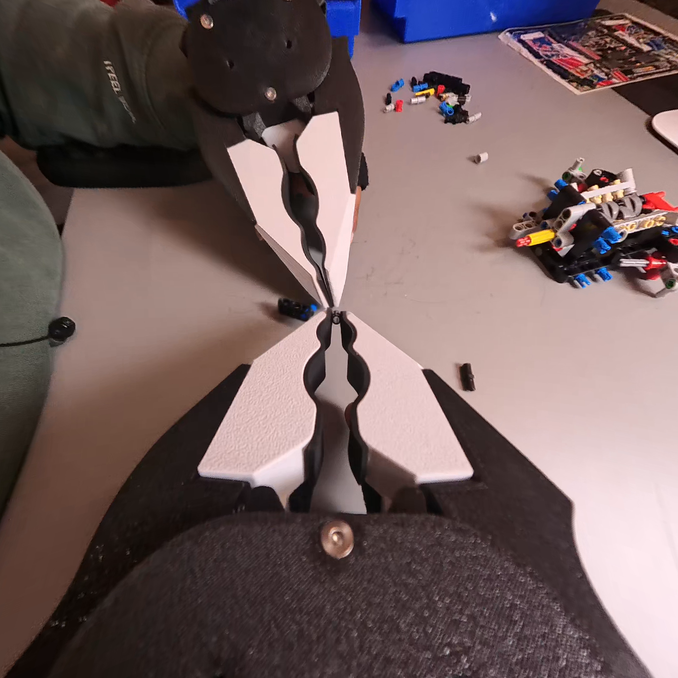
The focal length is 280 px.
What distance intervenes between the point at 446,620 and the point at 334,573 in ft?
0.056

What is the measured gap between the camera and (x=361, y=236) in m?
0.223

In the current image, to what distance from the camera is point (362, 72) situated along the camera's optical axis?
34.7cm

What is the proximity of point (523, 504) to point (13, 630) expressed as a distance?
20.9 cm

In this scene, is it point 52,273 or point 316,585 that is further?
point 52,273

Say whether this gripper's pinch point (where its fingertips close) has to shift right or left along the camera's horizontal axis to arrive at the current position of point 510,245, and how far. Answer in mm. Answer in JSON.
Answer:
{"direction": "right", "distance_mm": 129}

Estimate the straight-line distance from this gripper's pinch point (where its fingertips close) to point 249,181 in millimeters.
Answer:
88

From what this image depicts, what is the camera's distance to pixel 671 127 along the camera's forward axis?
0.876 ft

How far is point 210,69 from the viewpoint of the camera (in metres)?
0.143

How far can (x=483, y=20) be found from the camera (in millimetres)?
369

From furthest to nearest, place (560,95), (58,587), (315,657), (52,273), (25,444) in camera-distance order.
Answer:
(560,95) → (52,273) → (25,444) → (58,587) → (315,657)

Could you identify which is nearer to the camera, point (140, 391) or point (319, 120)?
point (319, 120)

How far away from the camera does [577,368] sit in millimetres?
168

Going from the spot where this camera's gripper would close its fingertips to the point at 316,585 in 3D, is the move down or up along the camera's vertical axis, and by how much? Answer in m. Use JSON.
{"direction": "down", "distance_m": 0.053}

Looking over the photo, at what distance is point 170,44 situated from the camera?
20.0 cm

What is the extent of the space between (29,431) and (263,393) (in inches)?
6.70

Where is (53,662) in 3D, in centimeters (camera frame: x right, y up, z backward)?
(-4.0, -4.5, -4.0)

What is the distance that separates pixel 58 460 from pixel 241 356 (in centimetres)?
10.8

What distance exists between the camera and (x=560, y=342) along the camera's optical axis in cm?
17.6

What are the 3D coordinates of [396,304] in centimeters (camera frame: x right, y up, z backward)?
(3.9, 2.4, -19.3)

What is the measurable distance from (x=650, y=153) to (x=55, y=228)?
0.512 metres

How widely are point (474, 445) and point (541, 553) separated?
2.3 cm

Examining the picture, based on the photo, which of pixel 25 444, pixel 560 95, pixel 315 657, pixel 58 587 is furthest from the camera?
pixel 560 95

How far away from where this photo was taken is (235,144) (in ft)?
0.505

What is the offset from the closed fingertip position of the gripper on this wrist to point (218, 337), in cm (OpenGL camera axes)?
(-7.9, -1.3, -3.3)

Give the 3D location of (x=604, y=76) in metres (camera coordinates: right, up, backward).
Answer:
(0.301, 0.298, -0.323)

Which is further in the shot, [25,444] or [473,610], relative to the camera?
[25,444]
